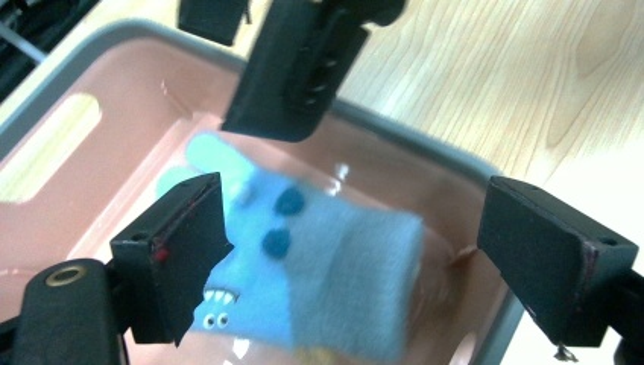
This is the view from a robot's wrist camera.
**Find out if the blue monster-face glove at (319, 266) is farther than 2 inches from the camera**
Yes

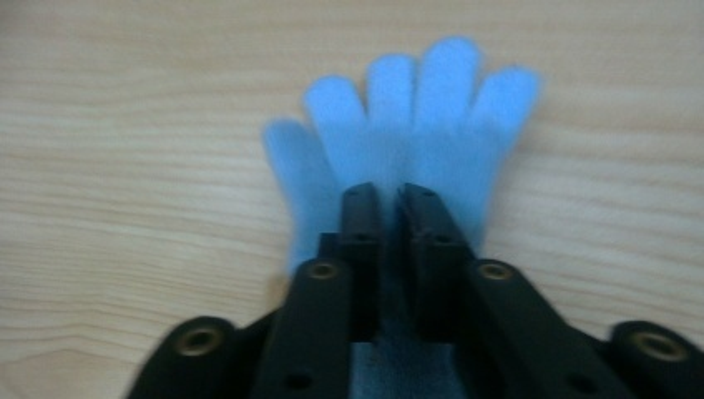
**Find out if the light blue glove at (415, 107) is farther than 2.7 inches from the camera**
Yes

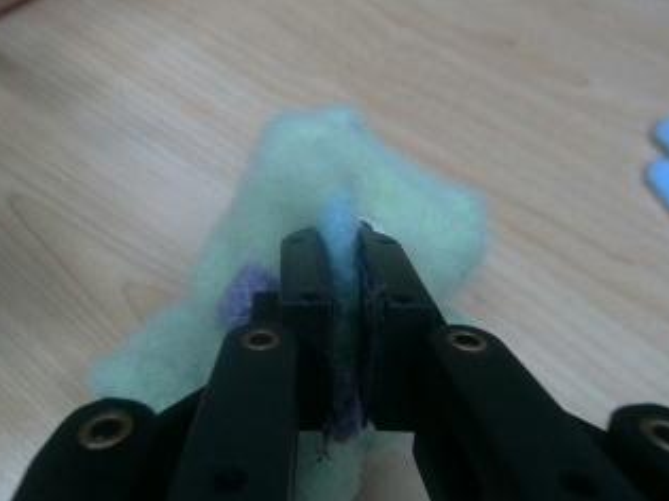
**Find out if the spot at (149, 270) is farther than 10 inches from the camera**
No

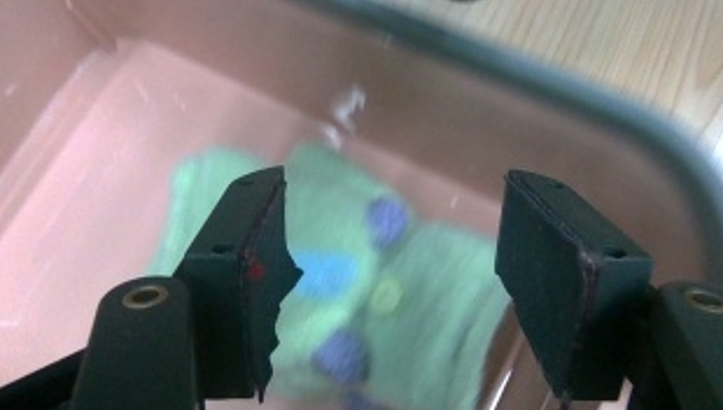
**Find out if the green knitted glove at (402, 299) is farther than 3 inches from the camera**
Yes

